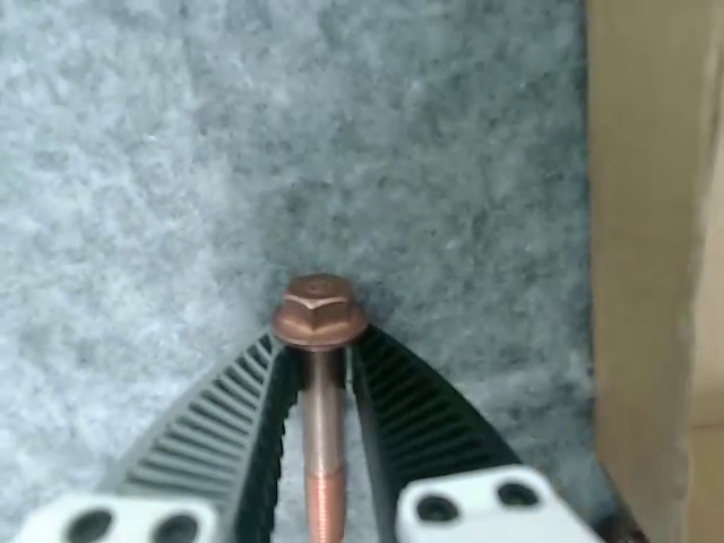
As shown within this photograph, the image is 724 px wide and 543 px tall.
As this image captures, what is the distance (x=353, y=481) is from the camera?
0.439ft

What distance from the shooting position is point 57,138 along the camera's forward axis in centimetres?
10.7

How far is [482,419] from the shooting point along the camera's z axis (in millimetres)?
91

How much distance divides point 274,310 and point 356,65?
55mm

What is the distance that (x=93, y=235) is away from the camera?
11.4 cm

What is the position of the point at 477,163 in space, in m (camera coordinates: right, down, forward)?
(0.025, -0.023, 0.109)

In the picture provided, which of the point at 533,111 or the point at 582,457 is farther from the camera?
the point at 582,457

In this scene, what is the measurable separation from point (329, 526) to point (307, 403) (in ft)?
0.12

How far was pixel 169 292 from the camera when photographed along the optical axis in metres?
0.12

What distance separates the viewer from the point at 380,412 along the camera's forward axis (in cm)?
9.4

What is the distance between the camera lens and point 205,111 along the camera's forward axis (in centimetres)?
10.6

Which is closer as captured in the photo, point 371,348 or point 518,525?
point 518,525

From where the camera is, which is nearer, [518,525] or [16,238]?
[518,525]

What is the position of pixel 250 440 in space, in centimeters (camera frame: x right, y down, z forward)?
(-1.9, 2.8, 8.6)

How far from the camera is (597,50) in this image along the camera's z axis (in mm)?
97

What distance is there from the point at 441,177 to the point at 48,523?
0.09 metres

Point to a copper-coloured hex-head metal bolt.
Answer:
(322, 311)

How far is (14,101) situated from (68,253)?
3.3cm
